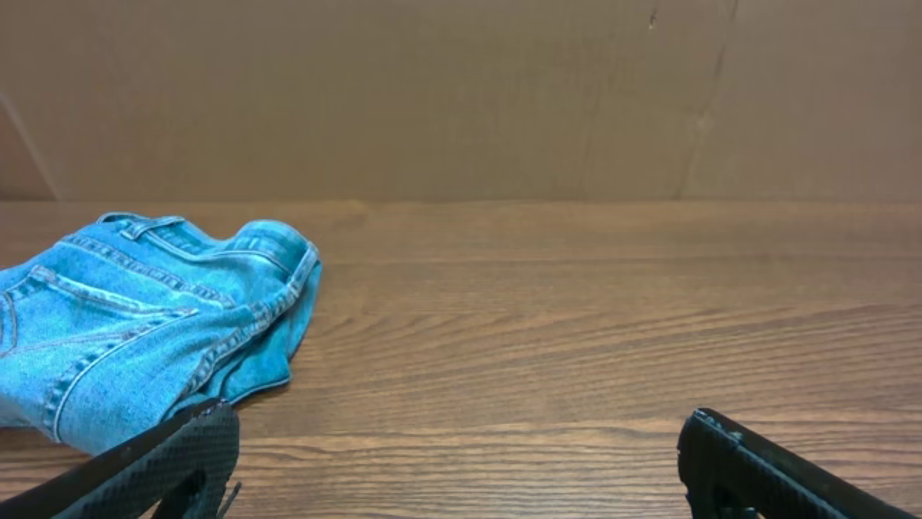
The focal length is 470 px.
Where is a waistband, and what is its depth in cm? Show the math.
Pixel: (267, 238)
Edges: (100, 218), (316, 254)
Size in pixels = √((316 − 100)² + (254 − 218)²) = 219 px
Physical size ≈ 18.6 cm
Distance from the camera = focal length × physical size ÷ size in pixels = 470 × 18.6 ÷ 219 = 39.9 cm
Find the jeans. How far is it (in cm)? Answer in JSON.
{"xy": [154, 312], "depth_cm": 30.6}
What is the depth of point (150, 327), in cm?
28.0
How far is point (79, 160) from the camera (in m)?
0.556
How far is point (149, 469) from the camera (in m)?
0.069
